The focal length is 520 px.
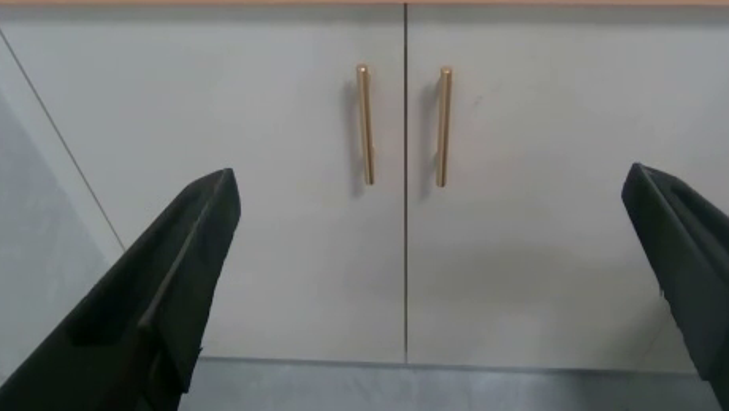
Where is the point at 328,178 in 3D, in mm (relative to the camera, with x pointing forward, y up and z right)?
(584, 30, -39)

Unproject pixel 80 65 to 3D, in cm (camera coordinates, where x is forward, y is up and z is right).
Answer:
(50.7, 13.1, -26.6)

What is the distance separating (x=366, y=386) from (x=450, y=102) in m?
0.668

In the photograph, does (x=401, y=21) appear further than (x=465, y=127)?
No

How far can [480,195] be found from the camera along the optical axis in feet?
1.922

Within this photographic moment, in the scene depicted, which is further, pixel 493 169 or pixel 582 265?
pixel 582 265

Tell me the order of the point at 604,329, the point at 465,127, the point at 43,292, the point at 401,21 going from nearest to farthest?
the point at 401,21
the point at 465,127
the point at 43,292
the point at 604,329

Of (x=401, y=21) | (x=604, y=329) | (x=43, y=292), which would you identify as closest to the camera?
(x=401, y=21)

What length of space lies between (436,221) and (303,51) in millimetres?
256

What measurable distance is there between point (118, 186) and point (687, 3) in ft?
1.966

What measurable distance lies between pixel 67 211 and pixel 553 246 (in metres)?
0.591

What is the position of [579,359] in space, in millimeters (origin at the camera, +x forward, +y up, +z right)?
(828, -250, 349)

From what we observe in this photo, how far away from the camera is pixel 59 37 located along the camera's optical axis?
1.602ft

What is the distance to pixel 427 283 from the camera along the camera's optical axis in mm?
714

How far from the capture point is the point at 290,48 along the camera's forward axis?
0.472 meters

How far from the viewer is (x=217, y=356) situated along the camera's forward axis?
895 mm

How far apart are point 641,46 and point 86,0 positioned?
472mm

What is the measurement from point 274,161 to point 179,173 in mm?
113

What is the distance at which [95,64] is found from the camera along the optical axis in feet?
1.654

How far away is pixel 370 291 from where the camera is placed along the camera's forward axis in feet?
2.416

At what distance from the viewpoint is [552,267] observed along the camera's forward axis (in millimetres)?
667

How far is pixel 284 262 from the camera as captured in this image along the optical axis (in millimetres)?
703

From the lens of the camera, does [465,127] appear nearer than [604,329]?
Yes
